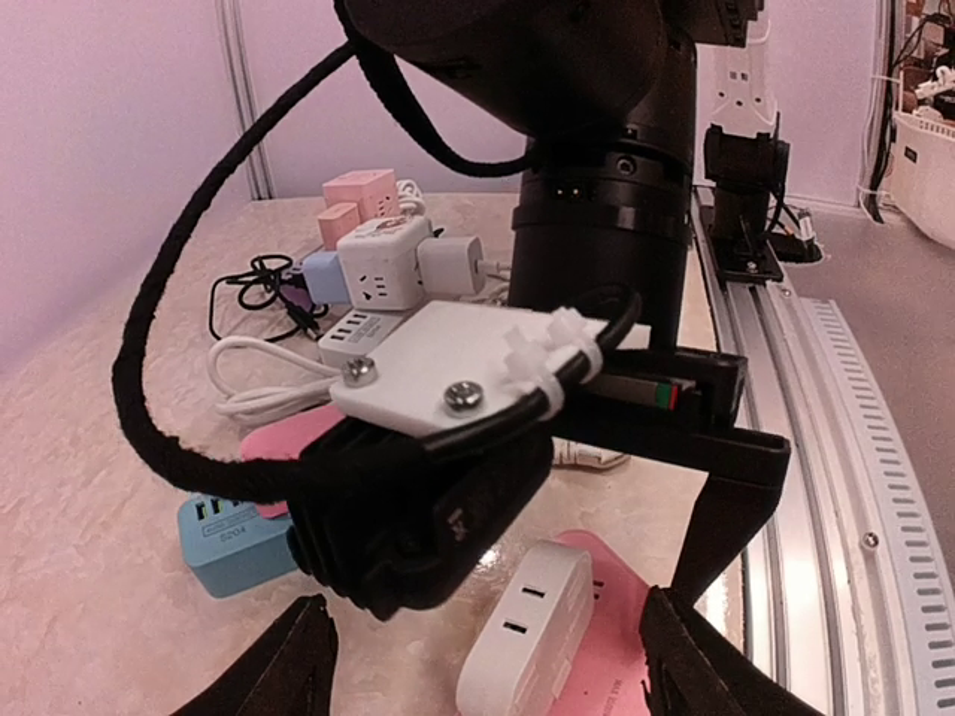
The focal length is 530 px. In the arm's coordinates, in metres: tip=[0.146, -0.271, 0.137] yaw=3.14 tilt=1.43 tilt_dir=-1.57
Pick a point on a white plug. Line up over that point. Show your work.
White plug: at (515, 671)
Going straight down, the gripper lands at: (485, 619)
Gap right in the picture ~ 0.005 m
Gap up in the picture ~ 0.006 m (measured parallel to the ground, though from here the point appears below the landing spot)
Picture right, in the arm's axes = (cos(yaw), sin(yaw)) = (cos(3.14), sin(3.14)) = (-1.000, 0.002)
Picture up, in the arm's axes = (-sin(yaw), cos(yaw)) = (-0.002, -1.000)
Move = gap right * picture right + gap up * picture up = 0.005 * (-1.000, 0.002) + 0.006 * (-0.002, -1.000) = (-0.005, -0.006) m
Target = tip + move = (0.146, -0.271) + (-0.005, -0.006) = (0.141, -0.277) m
Length of the move = sqrt((-0.005)**2 + (-0.006)**2) = 0.008 m
Lined up before the move (within 0.02 m)? 0.008 < 0.02, so yes
